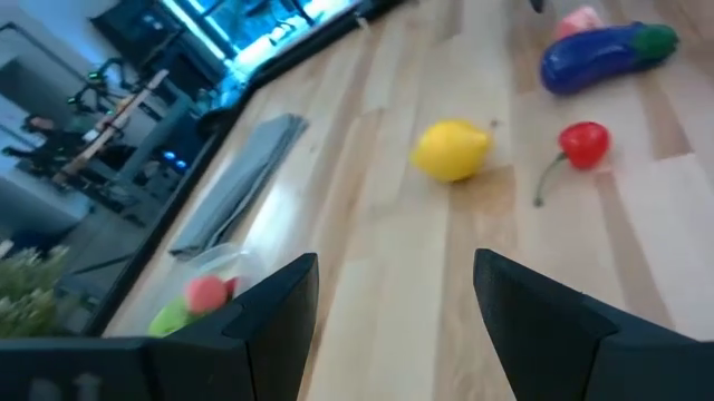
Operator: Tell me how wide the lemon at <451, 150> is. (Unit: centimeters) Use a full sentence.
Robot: The true width of the lemon at <451, 150> is 4.6 cm.
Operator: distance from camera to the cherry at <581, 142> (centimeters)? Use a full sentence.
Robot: Relative to the camera, the cherry at <581, 142> sits at a depth of 20.7 cm.
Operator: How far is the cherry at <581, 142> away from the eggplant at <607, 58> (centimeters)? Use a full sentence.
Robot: The estimated distance from the eggplant at <607, 58> to the cherry at <581, 142> is 7.1 cm.
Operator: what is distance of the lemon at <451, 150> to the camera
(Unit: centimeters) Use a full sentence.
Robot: The distance from the camera to the lemon at <451, 150> is 25.0 cm.
